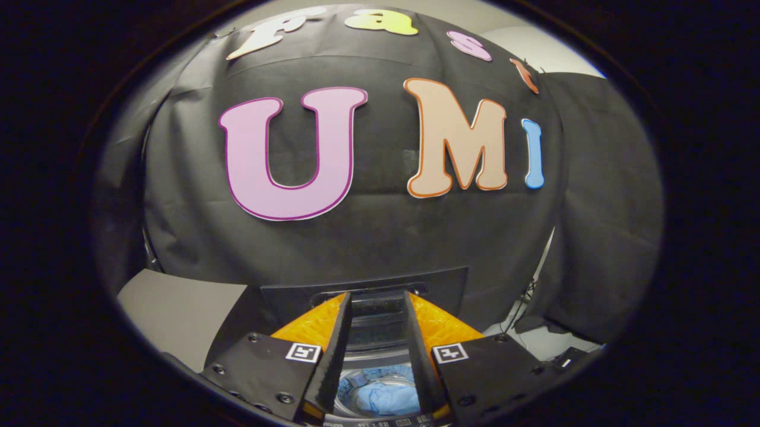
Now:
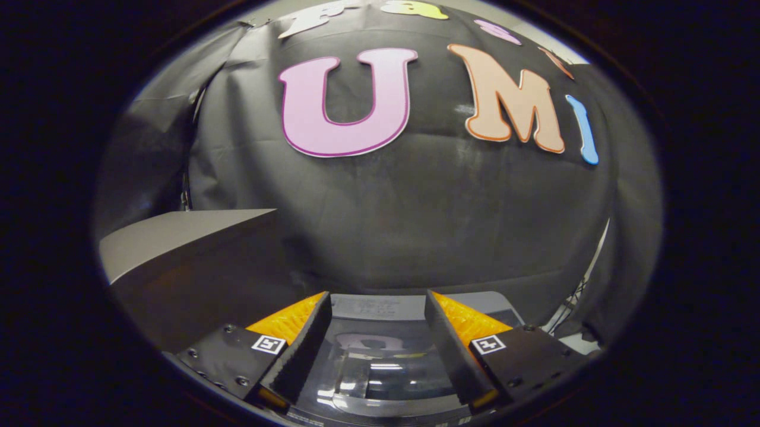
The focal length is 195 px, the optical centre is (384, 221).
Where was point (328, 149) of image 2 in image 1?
[277, 213]
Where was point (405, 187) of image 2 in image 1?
[352, 244]
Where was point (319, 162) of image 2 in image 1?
[270, 225]
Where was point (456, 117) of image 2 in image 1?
[400, 174]
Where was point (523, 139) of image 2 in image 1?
[464, 186]
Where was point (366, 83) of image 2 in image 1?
[310, 137]
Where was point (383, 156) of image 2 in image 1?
[330, 218]
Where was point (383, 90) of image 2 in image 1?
[326, 147]
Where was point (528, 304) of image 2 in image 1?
[476, 313]
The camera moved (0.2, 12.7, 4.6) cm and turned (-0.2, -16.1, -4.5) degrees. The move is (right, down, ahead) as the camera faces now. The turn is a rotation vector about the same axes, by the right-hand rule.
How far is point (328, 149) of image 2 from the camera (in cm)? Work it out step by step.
Same point in image 1: (277, 213)
Lens distortion: too large to triangulate
Depth ≈ 34.3 cm
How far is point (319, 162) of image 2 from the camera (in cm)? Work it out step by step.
Same point in image 1: (270, 225)
Lens distortion: too large to triangulate
Depth ≈ 35.4 cm
